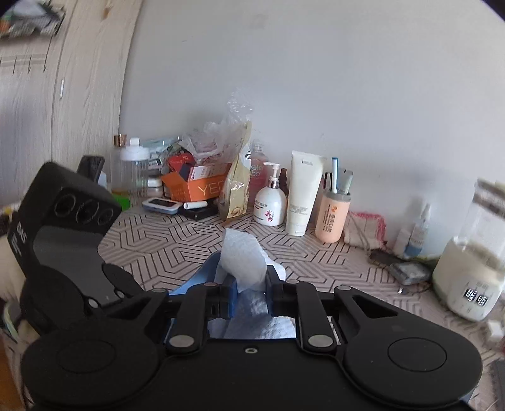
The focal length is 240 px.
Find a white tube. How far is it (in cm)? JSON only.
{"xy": [305, 166], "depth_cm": 47.3}
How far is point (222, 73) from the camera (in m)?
0.652
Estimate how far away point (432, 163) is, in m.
0.412
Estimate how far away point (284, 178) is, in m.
0.607
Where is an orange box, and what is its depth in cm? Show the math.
Location: (200, 184)
Endpoints: (195, 166), (198, 200)
Size in the image = sqrt((198 - 195)^2 + (200 - 166)^2) = 34 px
Actual size: about 8.4 cm
Depth = focal length * actual size / size in the image = 240 * 8.4 / 34 = 59.3 cm
